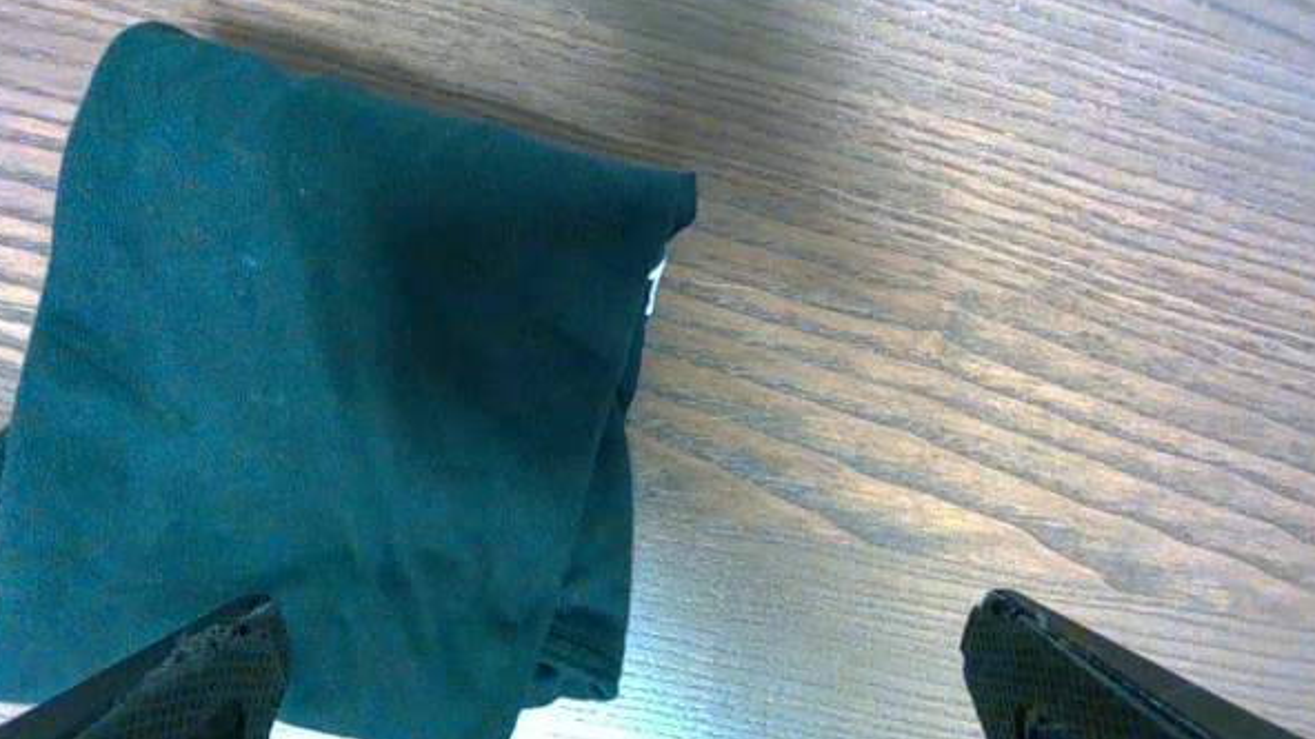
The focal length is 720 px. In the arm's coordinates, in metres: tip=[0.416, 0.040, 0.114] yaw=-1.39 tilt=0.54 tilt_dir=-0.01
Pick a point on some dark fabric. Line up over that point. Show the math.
Dark fabric: pixel (316, 431)
Where the gripper would land: (582, 528)
Error right in the picture ≈ -0.068 m
Error up in the picture ≈ 0.026 m
Picture right, in the arm's axes = (cos(yaw), sin(yaw)) = (cos(-1.39), sin(-1.39)) = (0.180, -0.984)
Picture up, in the arm's axes = (-sin(yaw), cos(yaw)) = (0.984, 0.180)
Move = error right × picture right + error up × picture up = -0.068 × (0.180, -0.984) + 0.026 × (0.984, 0.180) = (0.013, 0.072) m
Target = tip + move = (0.416, 0.040) + (0.013, 0.072) = (0.429, 0.112) m
Length of the move = √(0.013² + 0.072²) = 0.073 m
Lined up before moving (within 0.02 m)? 0.073 ≥ 0.02, so no
